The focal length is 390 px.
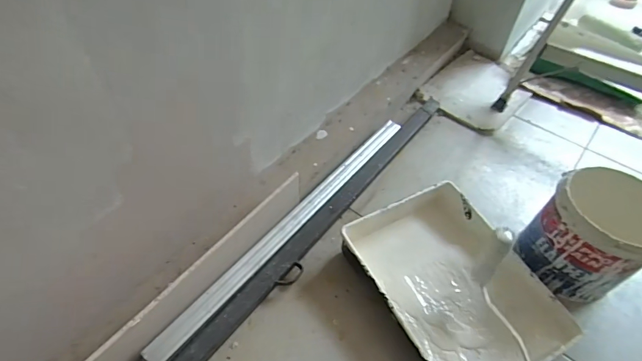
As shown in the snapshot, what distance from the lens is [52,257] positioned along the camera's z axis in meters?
0.49

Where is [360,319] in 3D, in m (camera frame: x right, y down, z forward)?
(0.069, 0.254, 0.726)

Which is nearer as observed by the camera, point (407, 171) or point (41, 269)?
point (41, 269)

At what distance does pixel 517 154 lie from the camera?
105.4cm

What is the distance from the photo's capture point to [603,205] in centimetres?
75.7

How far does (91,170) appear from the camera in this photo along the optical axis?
460 mm

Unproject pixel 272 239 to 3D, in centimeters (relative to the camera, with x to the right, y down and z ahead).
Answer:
(-9.5, 11.2, 73.4)

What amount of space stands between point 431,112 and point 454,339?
0.61 meters

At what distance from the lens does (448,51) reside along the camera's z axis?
124.0 centimetres

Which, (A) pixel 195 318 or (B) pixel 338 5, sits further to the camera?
(B) pixel 338 5

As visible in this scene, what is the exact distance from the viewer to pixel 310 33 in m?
0.72

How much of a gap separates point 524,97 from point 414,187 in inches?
21.34

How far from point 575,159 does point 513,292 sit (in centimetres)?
50.6

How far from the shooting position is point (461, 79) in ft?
4.05

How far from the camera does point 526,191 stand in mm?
972

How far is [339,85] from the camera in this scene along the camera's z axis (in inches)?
36.31

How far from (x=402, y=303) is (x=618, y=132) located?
0.88 metres

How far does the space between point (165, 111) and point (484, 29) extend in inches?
45.42

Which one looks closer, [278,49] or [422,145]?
[278,49]

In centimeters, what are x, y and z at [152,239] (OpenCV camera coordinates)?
(-28.3, 9.7, 62.7)

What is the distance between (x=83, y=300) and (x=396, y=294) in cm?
52.5

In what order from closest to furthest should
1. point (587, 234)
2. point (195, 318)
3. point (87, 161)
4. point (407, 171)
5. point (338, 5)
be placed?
point (87, 161) → point (195, 318) → point (587, 234) → point (338, 5) → point (407, 171)

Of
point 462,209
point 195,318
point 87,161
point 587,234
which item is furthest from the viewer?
point 462,209
